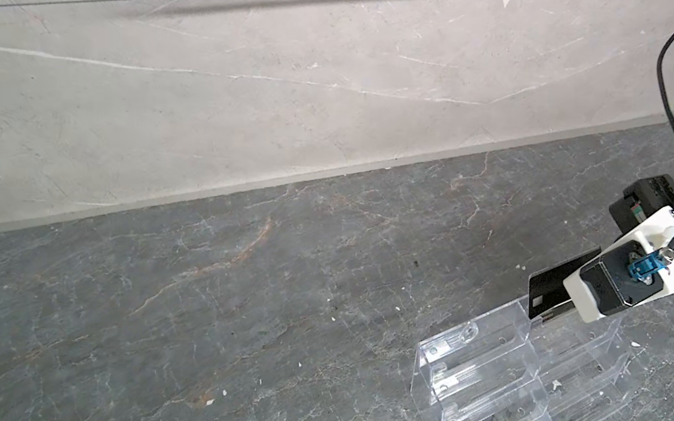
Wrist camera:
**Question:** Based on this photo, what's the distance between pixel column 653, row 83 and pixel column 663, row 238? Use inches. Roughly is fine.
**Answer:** 23 in

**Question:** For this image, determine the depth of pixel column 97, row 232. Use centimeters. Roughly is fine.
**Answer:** 57 cm

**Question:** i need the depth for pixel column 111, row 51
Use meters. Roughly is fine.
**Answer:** 0.50 m

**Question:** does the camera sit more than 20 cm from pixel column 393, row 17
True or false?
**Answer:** true

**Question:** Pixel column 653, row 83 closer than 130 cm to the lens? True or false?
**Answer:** true

